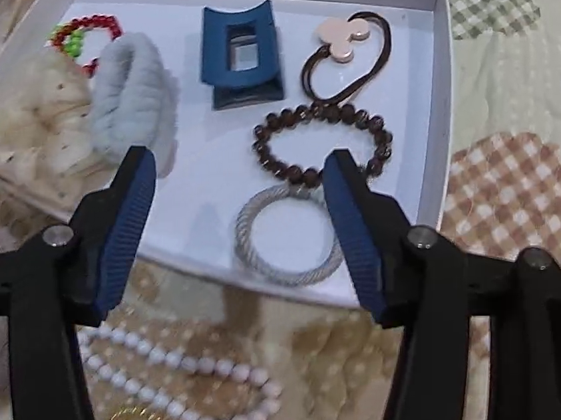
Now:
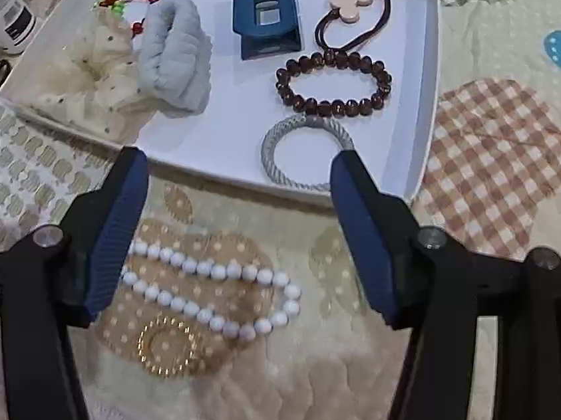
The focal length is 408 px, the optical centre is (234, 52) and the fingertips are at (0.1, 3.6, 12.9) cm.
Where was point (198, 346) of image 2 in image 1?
out of view
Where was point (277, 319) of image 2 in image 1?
[255, 418]
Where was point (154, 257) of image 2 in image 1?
[119, 341]
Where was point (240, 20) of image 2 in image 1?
[210, 64]
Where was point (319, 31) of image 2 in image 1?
[305, 74]
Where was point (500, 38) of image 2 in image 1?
[519, 80]
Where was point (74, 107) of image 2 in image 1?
[23, 169]
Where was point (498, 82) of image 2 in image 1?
[516, 136]
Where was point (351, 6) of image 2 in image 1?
[344, 41]
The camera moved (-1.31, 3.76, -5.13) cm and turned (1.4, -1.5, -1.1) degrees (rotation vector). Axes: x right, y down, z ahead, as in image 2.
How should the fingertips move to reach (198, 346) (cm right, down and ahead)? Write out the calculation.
In image 1: out of view, so can't triangulate
Depth: about 18.9 cm
Right of the camera: about -2.1 cm
Down from the camera: about 16.9 cm
Offset = (right, down, depth) - fingertips = (-2.1, 16.9, 18.9) - (0.1, 3.6, 12.9) = (-2.2, 13.3, 6.0) cm
Would the fingertips close on that exact spot? no
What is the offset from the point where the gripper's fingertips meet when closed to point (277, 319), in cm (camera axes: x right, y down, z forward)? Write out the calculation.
In image 1: (255, 418)
Lens distortion: too large to triangulate
Depth: about 18.5 cm
Right of the camera: about 2.3 cm
Down from the camera: about 14.4 cm
Offset = (right, down, depth) - fingertips = (2.3, 14.4, 18.5) - (0.1, 3.6, 12.9) = (2.2, 10.8, 5.6) cm
Would the fingertips close on that exact spot? no
